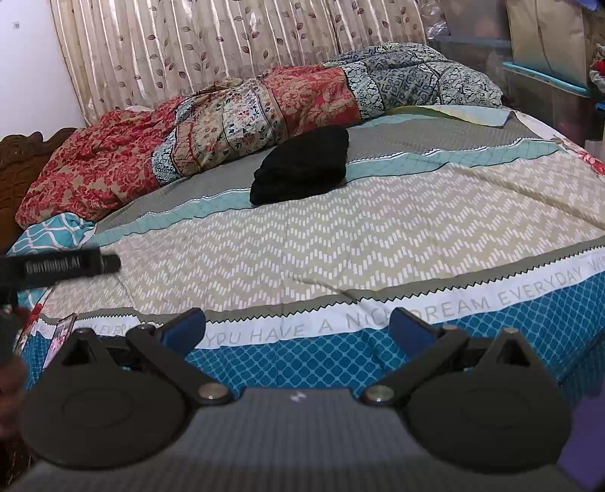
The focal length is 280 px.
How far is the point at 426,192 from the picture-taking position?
42.5 centimetres

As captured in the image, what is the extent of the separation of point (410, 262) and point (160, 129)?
1.044m

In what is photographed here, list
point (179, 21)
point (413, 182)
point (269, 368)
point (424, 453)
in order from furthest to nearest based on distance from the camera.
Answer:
1. point (179, 21)
2. point (413, 182)
3. point (269, 368)
4. point (424, 453)

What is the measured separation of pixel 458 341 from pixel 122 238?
0.744 meters

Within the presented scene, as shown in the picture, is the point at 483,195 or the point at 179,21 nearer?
the point at 483,195

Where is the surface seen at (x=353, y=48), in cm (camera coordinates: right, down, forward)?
(29.0, -97.3, 115.2)

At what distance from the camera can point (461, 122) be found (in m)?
0.612

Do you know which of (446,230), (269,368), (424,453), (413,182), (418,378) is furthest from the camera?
(413,182)

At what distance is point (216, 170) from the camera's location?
77.4cm

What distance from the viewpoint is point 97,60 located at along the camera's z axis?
102.1 cm

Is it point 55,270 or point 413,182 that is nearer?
point 55,270

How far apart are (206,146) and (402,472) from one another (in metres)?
0.835

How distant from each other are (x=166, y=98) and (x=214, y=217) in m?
1.095

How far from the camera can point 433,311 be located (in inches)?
10.24

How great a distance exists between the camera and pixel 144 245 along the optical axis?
561 millimetres

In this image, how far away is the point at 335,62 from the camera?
862 millimetres

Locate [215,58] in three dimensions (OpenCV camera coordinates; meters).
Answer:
(-0.393, -0.899, 1.128)

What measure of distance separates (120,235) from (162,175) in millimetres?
233

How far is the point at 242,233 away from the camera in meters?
0.500

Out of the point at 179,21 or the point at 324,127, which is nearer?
the point at 324,127

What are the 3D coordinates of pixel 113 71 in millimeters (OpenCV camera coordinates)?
(-997, -936, 1088)

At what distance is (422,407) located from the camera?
4.8cm

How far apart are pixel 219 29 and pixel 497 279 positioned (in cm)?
144.3
